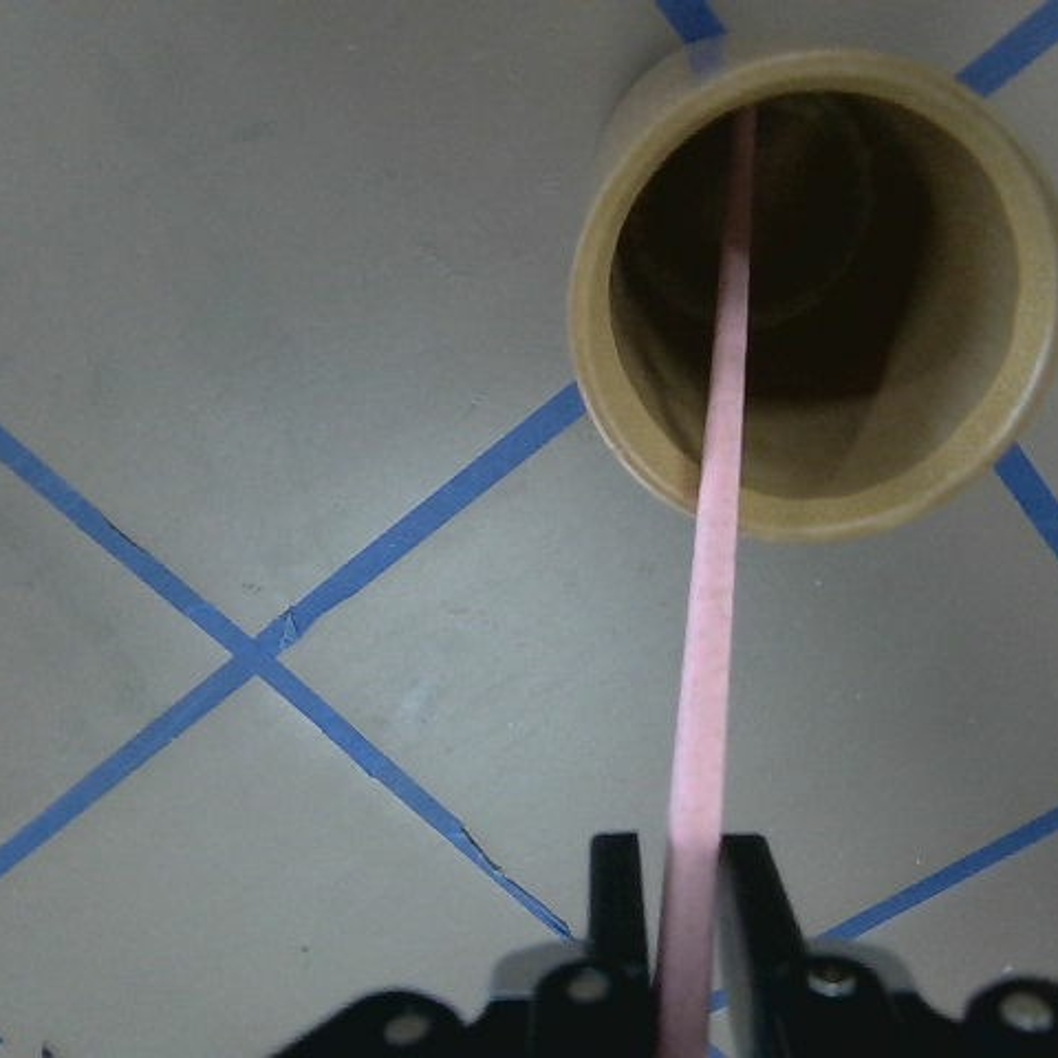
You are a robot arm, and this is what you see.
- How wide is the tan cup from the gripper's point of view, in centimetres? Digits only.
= 8.0
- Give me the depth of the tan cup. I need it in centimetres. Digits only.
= 23.9
